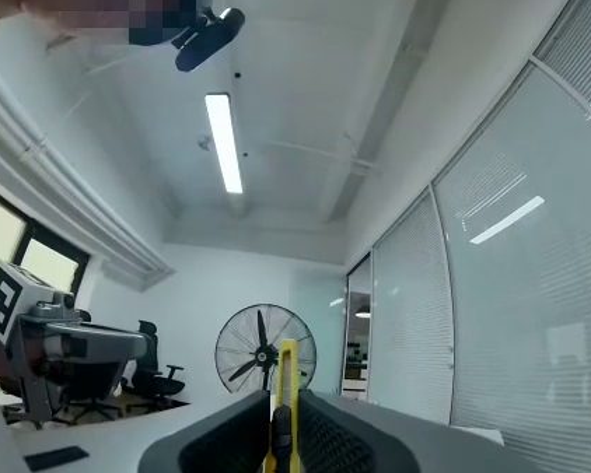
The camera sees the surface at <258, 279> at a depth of 3.2m.
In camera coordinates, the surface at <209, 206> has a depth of 3.8m.
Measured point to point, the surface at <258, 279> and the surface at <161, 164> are 2.3m apart.
